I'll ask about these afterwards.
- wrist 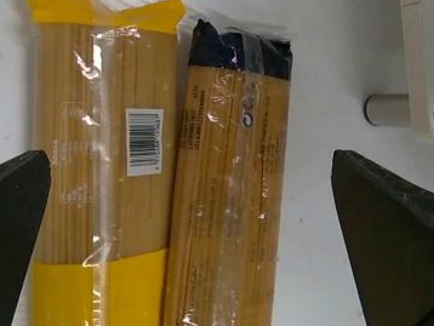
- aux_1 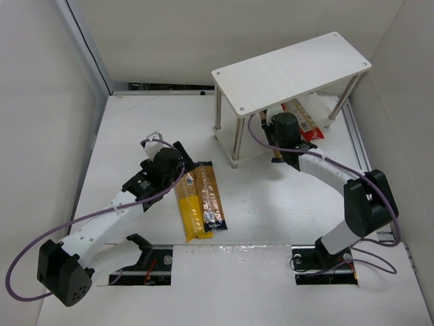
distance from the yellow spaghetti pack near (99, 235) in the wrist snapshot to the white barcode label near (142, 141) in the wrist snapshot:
0.056 m
